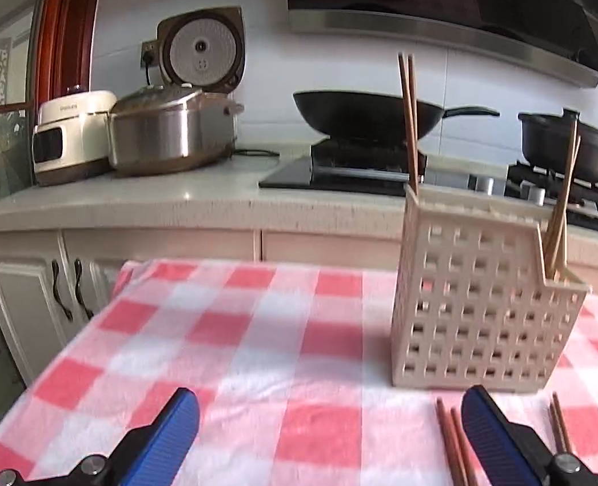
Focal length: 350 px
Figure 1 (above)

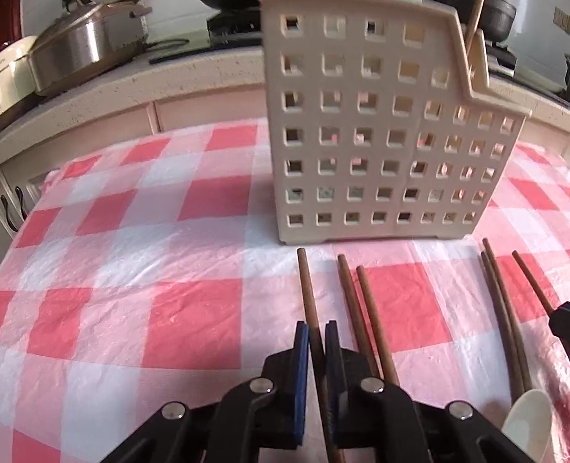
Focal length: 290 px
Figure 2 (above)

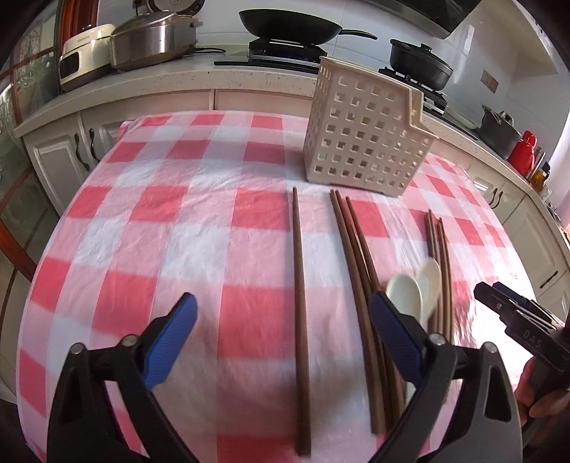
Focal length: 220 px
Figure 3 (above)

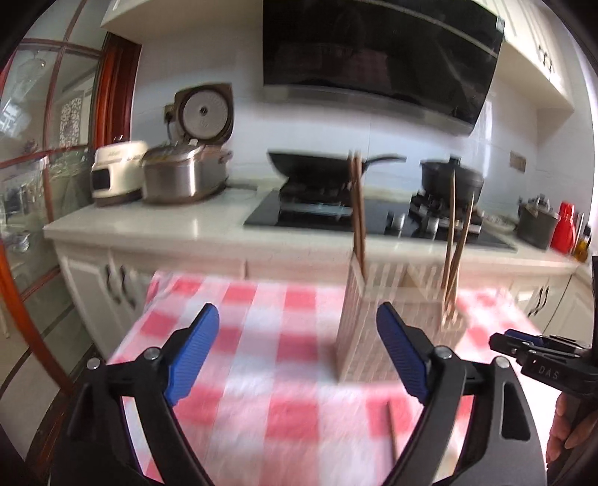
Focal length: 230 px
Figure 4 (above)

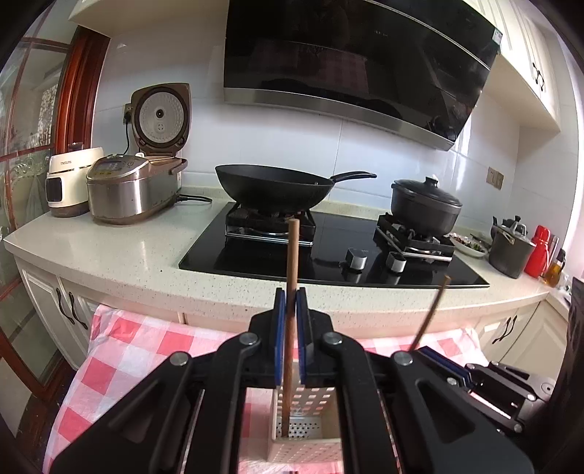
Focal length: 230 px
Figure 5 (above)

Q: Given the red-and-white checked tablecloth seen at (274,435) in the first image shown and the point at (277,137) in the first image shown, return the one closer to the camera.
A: the red-and-white checked tablecloth seen at (274,435) in the first image shown
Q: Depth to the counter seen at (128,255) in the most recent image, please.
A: It's roughly 38.2 centimetres from the lens.
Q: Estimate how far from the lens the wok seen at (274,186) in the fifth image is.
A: That's 44.6 centimetres.
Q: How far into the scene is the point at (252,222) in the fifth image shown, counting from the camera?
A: I'd estimate 52.3 centimetres.
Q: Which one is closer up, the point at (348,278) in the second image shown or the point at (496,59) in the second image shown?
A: The point at (348,278) in the second image shown is closer.
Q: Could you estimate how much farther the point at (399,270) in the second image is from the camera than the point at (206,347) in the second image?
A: About 3.0 centimetres further away.
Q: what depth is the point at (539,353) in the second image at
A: It's roughly 10.9 centimetres from the lens.
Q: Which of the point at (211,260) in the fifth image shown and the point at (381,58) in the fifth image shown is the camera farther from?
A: I'd go with the point at (381,58) in the fifth image shown.
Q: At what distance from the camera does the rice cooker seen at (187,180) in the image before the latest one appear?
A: I'd estimate 59.8 centimetres.
